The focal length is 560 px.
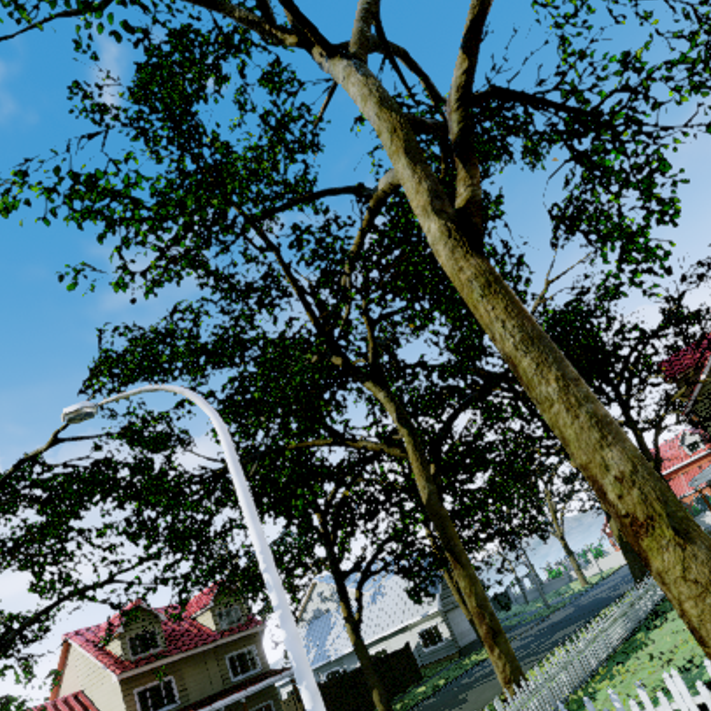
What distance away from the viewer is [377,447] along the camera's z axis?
65.0 ft

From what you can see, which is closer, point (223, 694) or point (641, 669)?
point (641, 669)

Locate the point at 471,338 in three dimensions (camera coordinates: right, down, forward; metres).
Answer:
(5.26, -0.66, 24.63)

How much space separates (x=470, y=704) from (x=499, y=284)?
1534 centimetres

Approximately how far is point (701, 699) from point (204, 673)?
90.1 ft

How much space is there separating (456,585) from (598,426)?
89.4 feet

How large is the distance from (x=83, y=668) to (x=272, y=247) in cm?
2333

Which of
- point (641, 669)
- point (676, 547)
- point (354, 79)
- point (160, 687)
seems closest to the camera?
point (676, 547)

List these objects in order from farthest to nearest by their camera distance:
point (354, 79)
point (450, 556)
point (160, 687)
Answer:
point (160, 687) → point (450, 556) → point (354, 79)

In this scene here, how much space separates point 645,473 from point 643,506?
22.6 inches

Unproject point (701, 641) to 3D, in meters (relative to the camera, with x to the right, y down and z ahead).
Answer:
(5.50, 4.55, 8.11)

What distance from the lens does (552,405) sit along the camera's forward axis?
9.82 meters

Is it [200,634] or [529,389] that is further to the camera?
[200,634]

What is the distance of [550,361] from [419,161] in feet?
17.6

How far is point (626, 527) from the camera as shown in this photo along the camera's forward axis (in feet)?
29.3

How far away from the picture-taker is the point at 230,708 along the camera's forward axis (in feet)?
91.7

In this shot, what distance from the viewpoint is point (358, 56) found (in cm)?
1485

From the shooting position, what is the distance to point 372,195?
56.1 feet

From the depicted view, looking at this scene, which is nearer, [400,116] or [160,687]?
[400,116]

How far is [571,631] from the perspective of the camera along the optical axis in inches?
940

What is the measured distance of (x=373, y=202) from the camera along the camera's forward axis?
1734 cm

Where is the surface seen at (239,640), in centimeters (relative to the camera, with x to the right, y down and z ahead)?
(-637, 1592, 3054)

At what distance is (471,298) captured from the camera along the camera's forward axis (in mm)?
11114
